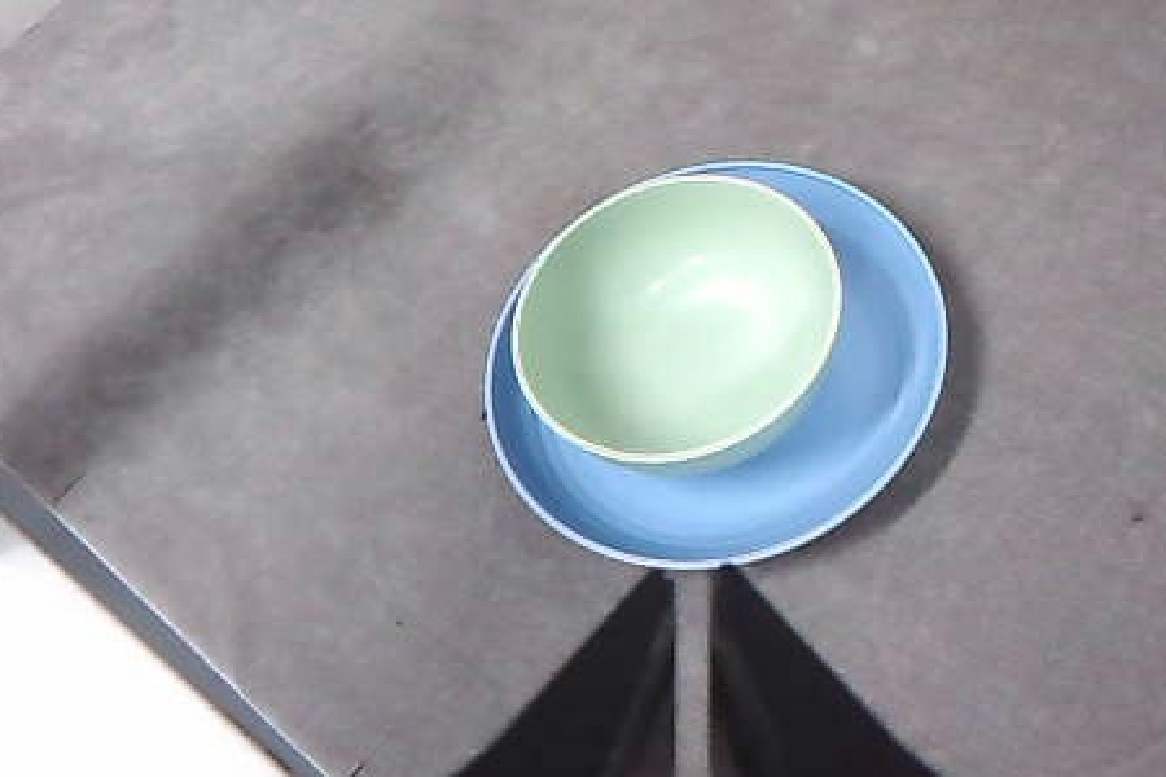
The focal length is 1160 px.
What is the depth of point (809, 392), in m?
0.443
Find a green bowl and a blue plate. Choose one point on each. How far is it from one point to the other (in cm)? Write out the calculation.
Green bowl: pixel (674, 330), depth: about 51.6 cm
Blue plate: pixel (737, 514), depth: about 46.8 cm
Difference in the image plane: about 7.8 cm
Depth difference = 51.6 - 46.8 = 4.8 cm
Straight-line distance = sqrt(difference in the image plane^2 + depth difference^2) = sqrt(7.8^2 + 4.8^2) = 9.2 cm
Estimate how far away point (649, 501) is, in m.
0.481
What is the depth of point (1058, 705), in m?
0.409
